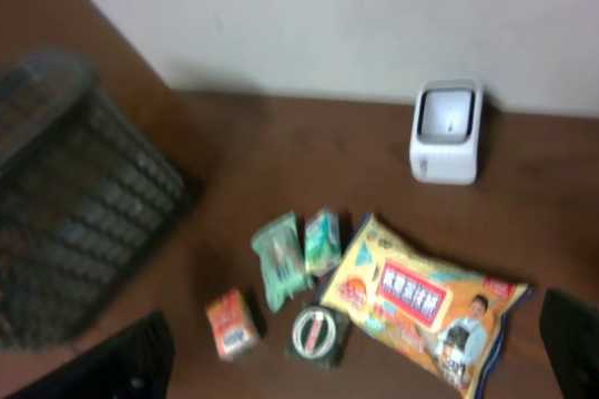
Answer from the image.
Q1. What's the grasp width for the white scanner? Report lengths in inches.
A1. About 3.4 inches.

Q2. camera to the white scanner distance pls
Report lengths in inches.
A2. About 19.1 inches.

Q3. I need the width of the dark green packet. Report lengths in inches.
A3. About 2.6 inches.

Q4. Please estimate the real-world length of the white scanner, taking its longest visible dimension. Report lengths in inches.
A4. About 5.7 inches.

